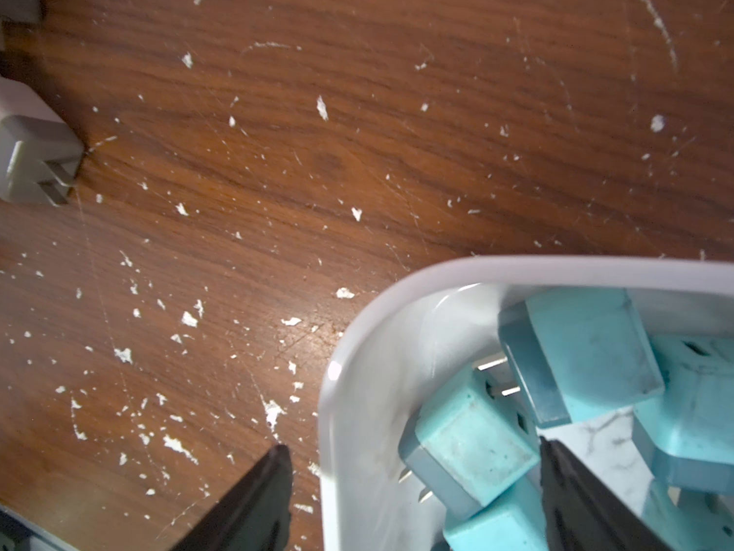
**Question:** Say which is more distant from the camera: the surface at (118, 490) or the surface at (514, 313).
**Answer:** surface at (118, 490)

**Question:** Say which is more distant from the camera: the surface at (690, 373) or the surface at (389, 24).
**Answer:** surface at (389, 24)

**Question:** How far is the surface at (498, 485) from where the picture was taken? I need it in inches. Digits only.
**Answer:** 4.9

